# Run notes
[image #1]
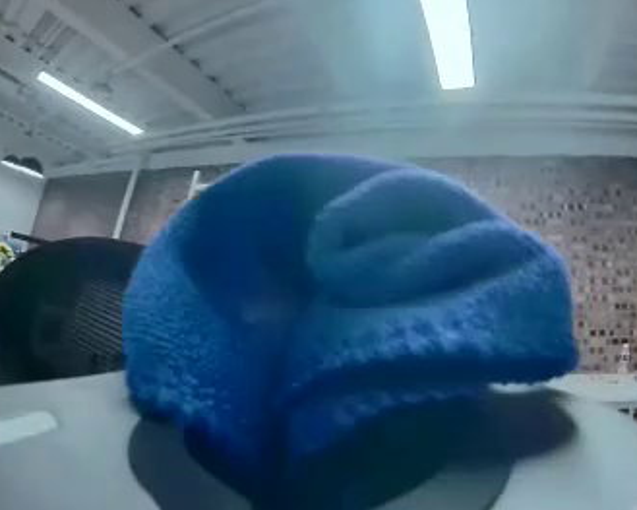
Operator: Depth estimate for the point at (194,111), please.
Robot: About 8.8 feet.
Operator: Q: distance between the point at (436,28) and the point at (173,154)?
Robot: About 12.6 feet.
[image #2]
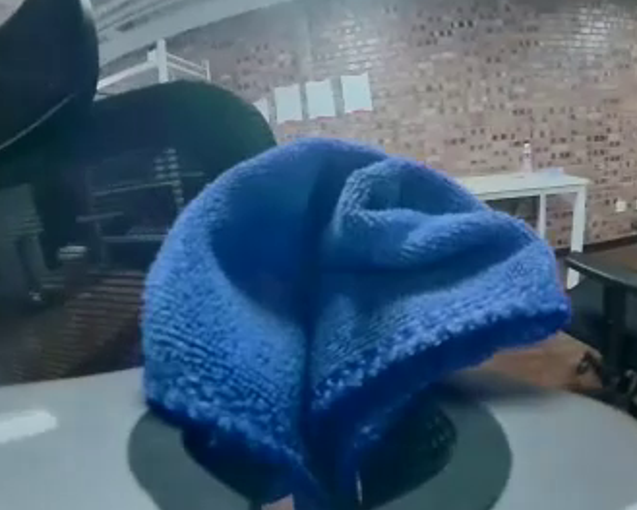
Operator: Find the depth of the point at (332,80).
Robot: About 6.4 feet.
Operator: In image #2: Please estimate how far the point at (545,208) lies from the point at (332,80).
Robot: About 6.5 feet.
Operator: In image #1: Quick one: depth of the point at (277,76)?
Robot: About 7.9 feet.
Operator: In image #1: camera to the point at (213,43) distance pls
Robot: About 6.7 feet.
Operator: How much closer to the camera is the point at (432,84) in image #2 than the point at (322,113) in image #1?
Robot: 1.4 feet.
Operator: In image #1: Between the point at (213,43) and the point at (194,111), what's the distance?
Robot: About 2.7 feet.
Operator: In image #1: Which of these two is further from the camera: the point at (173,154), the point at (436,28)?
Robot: The point at (173,154).
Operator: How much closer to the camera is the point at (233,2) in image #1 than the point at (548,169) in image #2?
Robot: 0.8 feet.
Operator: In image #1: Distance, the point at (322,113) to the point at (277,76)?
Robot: About 2.2 feet.
